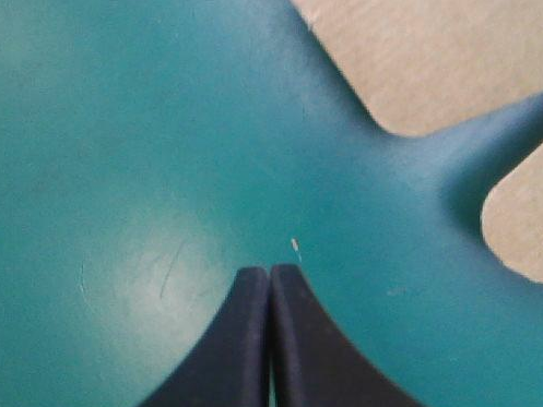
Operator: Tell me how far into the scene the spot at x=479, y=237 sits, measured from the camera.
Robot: Roughly 25.5 cm.
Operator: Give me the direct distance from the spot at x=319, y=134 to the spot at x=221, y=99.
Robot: Roughly 5.2 cm.
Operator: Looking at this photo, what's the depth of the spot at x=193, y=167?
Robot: Roughly 27.1 cm.
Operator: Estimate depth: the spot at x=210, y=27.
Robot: Roughly 26.2 cm.
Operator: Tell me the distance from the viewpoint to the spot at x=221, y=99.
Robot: Roughly 26.5 cm.
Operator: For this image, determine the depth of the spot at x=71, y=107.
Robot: Roughly 27.6 cm.
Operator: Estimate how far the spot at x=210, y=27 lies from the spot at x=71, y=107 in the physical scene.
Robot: Roughly 8.3 cm.
